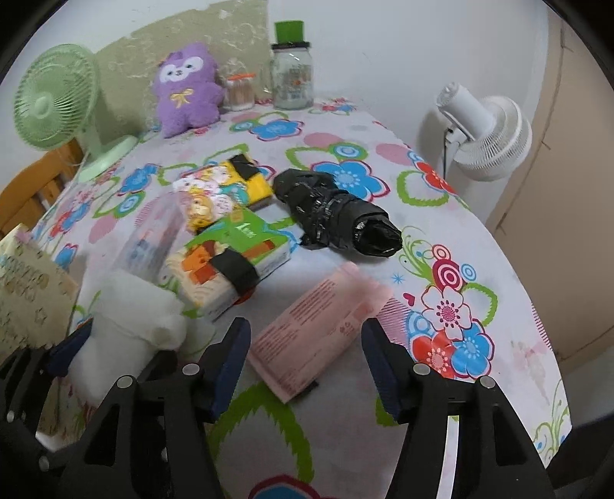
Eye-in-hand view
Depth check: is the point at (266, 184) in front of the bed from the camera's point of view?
I don't see the bed anywhere in the frame.
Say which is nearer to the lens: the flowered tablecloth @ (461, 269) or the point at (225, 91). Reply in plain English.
the flowered tablecloth @ (461, 269)
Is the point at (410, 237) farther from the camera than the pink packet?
Yes.
